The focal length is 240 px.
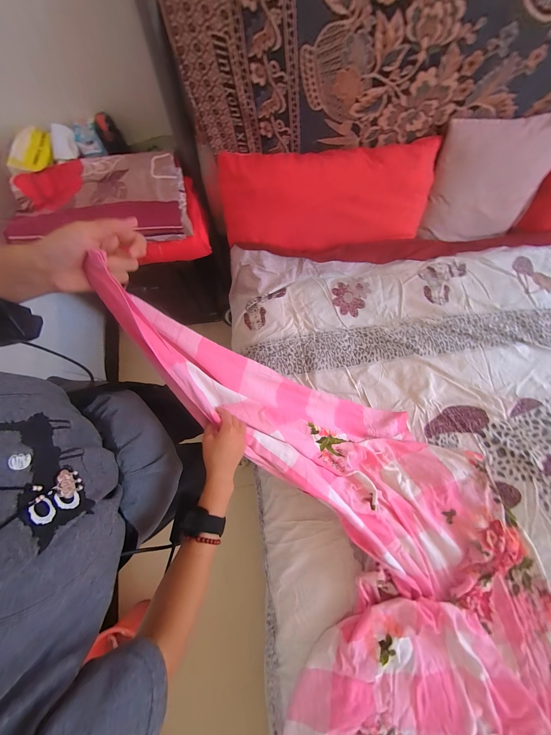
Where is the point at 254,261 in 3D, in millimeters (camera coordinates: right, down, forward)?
(-76, -386, 878)

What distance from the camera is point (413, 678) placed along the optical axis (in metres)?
0.630

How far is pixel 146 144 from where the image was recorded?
0.896 meters

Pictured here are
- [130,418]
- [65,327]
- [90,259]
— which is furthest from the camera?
[65,327]

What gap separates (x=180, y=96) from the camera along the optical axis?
2.191 ft

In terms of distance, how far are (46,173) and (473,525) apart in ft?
5.444

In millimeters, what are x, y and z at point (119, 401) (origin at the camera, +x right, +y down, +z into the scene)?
(-261, 56, 403)

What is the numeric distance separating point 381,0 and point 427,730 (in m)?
1.731

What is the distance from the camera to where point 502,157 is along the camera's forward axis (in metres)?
0.764

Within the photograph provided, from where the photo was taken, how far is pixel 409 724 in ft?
2.016

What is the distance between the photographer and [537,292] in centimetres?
89.3

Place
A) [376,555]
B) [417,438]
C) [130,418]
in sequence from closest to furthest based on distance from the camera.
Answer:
[130,418], [376,555], [417,438]

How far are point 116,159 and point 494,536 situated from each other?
1.589m

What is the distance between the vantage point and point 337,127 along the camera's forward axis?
2.340ft

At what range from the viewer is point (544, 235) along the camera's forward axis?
955 mm

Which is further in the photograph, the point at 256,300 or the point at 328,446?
the point at 256,300

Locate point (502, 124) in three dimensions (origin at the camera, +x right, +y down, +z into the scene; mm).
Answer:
(683, -732, 725)

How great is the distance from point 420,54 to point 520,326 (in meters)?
0.855

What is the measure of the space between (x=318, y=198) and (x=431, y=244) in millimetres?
500

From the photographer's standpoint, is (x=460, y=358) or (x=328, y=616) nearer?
(x=328, y=616)

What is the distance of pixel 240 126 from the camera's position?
2.248ft

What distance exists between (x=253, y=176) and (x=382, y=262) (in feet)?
1.876

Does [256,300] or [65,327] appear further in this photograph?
[65,327]
